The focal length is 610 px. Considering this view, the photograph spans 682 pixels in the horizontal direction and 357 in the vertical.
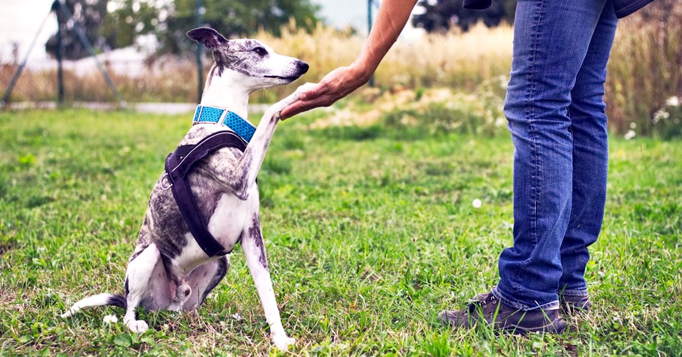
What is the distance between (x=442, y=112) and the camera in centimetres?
798

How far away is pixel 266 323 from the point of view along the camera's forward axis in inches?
87.4

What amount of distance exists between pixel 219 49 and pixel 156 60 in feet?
55.1

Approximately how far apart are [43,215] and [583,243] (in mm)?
3176

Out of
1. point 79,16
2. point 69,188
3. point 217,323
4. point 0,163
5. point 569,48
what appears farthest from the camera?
point 79,16

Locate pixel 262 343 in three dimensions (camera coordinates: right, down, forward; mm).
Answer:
(-272, 569, 2090)

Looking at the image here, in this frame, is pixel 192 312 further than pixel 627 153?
No

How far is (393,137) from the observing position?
7.55m

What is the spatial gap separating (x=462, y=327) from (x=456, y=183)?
270cm

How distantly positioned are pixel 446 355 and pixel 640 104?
640cm

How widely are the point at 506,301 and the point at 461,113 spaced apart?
6.01m

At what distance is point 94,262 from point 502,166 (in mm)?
3720

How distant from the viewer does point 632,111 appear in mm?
7234

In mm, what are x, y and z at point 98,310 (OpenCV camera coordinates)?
(-948, 514, 2369)

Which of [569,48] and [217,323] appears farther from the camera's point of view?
[217,323]

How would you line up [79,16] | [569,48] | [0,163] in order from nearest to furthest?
[569,48], [0,163], [79,16]

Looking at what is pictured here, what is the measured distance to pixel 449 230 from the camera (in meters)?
3.35

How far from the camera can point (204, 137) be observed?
2.10 m

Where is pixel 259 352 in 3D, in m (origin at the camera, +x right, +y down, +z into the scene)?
(-0.28, 0.59, 2.05)

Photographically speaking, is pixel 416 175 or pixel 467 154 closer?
pixel 416 175

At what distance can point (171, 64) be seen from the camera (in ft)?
52.7

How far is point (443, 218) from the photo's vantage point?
3668 millimetres

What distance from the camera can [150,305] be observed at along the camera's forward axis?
2.30 metres
